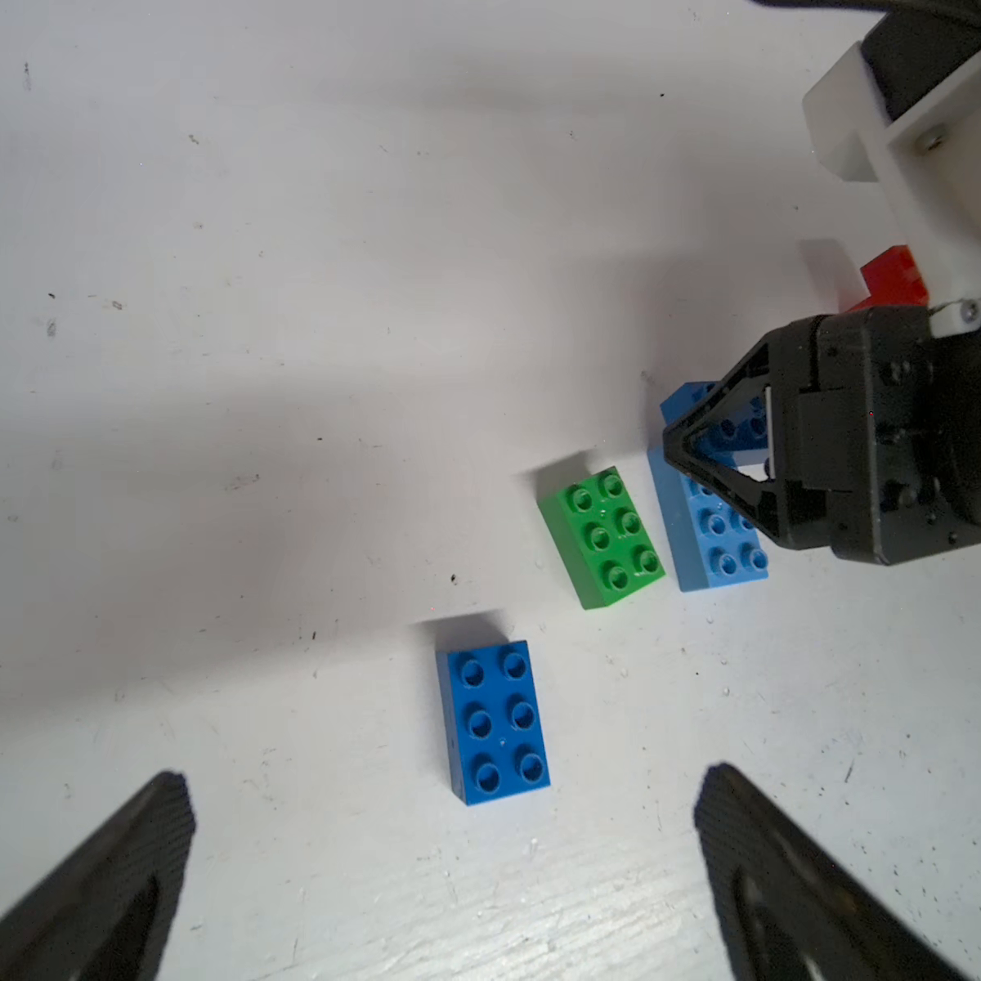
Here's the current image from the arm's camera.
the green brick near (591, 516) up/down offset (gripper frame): down by 1 in
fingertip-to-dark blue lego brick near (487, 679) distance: 4 in
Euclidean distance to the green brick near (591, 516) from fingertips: 6 in
